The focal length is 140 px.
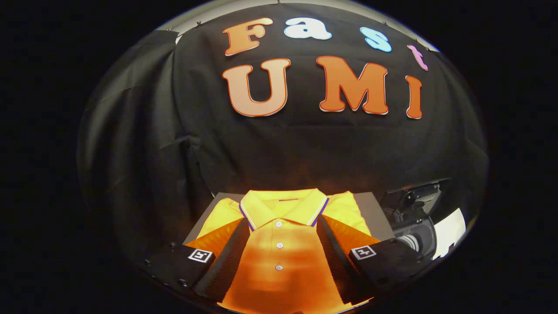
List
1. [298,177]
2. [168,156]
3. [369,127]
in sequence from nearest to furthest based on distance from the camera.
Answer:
[168,156] < [369,127] < [298,177]

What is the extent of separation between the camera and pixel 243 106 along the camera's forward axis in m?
0.595

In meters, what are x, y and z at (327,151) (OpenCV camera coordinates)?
(0.220, -0.048, 0.669)

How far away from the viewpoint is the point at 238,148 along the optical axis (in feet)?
2.284

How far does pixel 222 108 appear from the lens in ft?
1.982

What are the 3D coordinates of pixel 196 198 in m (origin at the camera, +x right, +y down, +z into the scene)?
(-0.464, 0.237, 0.619)

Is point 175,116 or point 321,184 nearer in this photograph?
point 175,116

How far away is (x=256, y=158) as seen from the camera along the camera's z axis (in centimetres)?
71.6

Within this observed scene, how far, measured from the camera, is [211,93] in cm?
56.7

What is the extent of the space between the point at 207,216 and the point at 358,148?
0.713 metres

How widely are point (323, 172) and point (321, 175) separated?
2.8 centimetres

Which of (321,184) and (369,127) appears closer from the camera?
(369,127)

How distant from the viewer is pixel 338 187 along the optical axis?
0.765 meters

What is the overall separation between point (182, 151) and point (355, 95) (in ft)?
2.857

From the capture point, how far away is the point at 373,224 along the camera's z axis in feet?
0.669

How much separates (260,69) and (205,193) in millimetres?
789

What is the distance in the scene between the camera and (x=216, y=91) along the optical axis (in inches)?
22.17

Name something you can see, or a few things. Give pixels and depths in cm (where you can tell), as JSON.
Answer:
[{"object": "folded yellow-orange polo shirt", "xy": [279, 244]}, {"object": "washing machine", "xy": [418, 222]}, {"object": "grey tabletop", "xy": [373, 214], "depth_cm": 22.8}]
